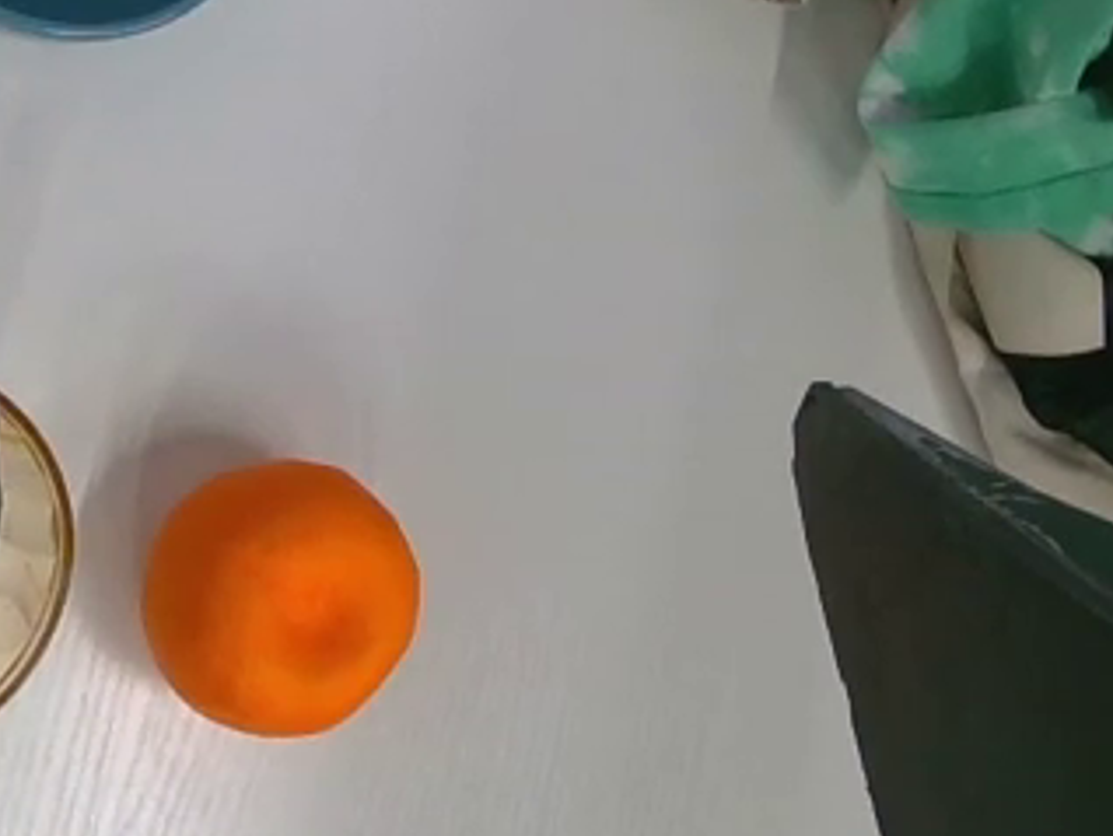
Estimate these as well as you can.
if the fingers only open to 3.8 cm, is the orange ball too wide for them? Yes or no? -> yes
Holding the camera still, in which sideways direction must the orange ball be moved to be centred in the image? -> right
